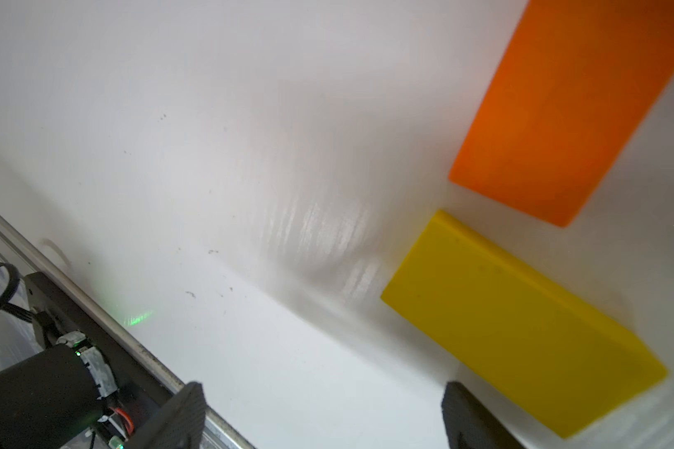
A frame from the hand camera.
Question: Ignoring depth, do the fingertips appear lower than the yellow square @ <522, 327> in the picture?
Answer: yes

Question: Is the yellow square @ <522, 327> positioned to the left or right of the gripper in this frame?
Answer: right

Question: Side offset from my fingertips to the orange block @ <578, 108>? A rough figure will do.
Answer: 2 in to the right

